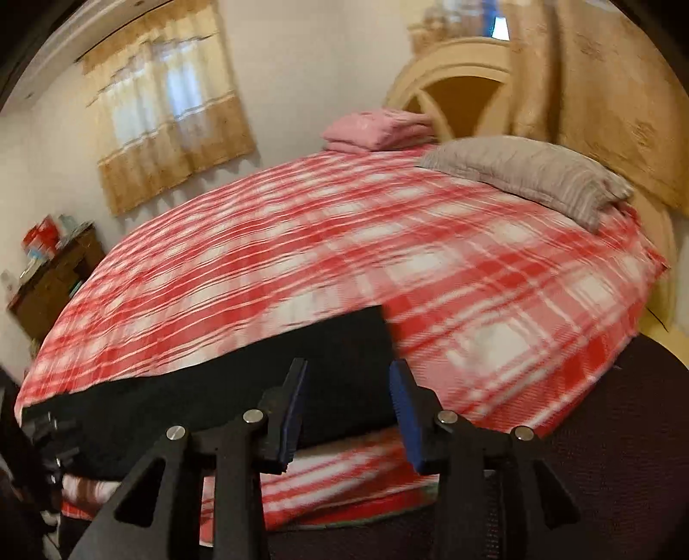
Using depth, how far is the spot at (568, 334) from the bed located at (302, 241) (cm)? Round it.
=> 47 cm.
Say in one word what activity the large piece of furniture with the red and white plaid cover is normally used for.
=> Sleeping
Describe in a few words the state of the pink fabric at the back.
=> Folded in a pile
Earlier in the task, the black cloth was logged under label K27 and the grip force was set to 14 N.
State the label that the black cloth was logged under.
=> The black cloth was logged under label K27.
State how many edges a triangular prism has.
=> A triangular prism has nine edges.
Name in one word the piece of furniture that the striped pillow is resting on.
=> Bed
